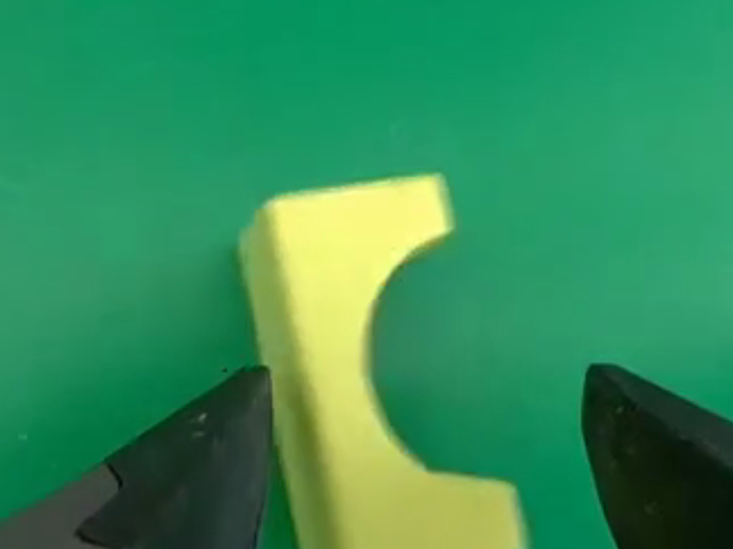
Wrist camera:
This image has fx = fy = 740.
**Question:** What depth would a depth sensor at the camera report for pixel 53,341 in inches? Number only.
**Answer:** 5.0

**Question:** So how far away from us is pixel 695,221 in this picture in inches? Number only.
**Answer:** 6.8

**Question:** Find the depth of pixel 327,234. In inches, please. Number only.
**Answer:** 4.5

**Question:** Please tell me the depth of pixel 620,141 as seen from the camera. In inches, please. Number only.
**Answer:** 6.8

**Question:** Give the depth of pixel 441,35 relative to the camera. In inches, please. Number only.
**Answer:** 6.4

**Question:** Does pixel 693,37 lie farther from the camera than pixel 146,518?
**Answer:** yep

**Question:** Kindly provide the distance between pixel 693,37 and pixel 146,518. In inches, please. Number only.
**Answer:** 7.0

